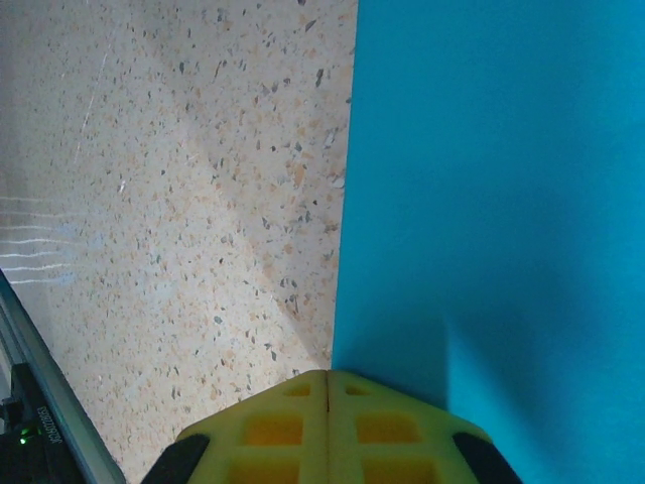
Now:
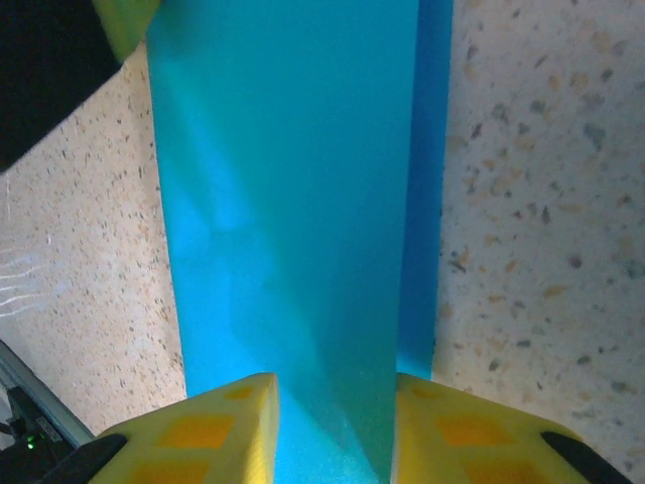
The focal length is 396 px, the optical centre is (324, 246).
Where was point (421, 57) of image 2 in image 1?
out of view
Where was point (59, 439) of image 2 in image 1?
[59, 440]
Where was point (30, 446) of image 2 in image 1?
[23, 441]
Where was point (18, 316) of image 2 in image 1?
[51, 281]
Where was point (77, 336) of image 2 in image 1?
[123, 316]
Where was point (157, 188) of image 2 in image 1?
[351, 98]
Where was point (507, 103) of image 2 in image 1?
out of view
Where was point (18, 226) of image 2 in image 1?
[84, 170]
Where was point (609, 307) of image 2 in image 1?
out of view
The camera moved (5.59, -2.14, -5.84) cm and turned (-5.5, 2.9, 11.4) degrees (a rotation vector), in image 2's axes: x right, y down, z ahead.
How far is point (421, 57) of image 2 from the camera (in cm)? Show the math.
In image 1: out of view, so can't triangulate
Depth ≈ 7.5 cm
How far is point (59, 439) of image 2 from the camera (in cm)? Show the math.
In image 1: (59, 440)
Lens distortion: small
With the camera's turn undone = (59, 440) rotated by (5.5, -2.9, -11.4) degrees = (83, 449)
Disparity in x = 83 − 59 = 24 px
Pixels from centre = 83 − 324 = -241 px
Depth = (focal length × move right − pixels from centre × move ahead) ÷ disparity = (396 × 5.59 − (-241) × (-5.84)) ÷ 24 = (2213.64 − 1407.44) ÷ 24 = 806.2 ÷ 24 = 33.6 cm
